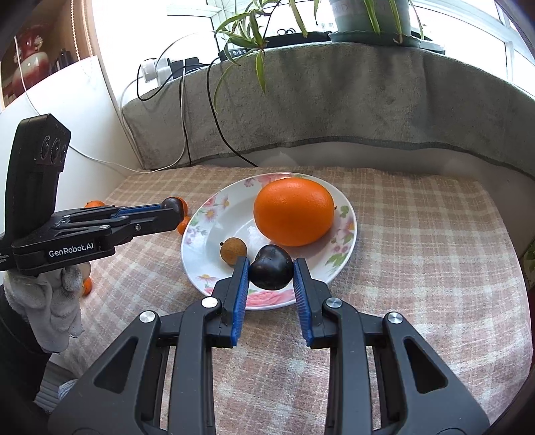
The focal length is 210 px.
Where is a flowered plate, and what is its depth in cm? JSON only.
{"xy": [225, 216], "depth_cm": 24.9}
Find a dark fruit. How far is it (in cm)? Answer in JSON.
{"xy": [272, 268], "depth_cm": 11.0}
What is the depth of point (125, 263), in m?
0.243
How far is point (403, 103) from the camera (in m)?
0.197
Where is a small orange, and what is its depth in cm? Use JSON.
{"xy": [294, 210], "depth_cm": 17.2}
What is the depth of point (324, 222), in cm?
17.7
